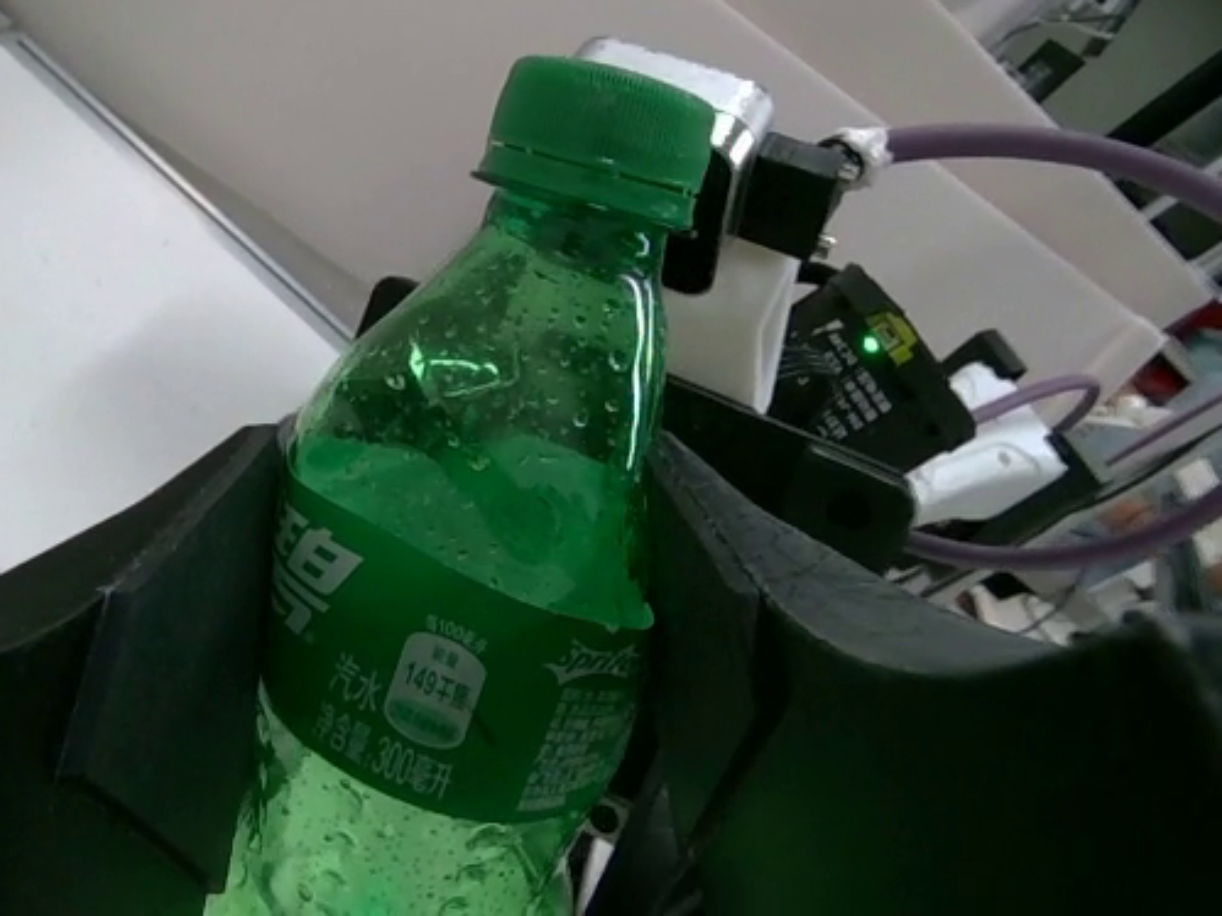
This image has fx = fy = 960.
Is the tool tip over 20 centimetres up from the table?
yep
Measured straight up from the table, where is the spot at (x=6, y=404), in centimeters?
0.0 centimetres
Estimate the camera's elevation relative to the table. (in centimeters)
51.8 centimetres
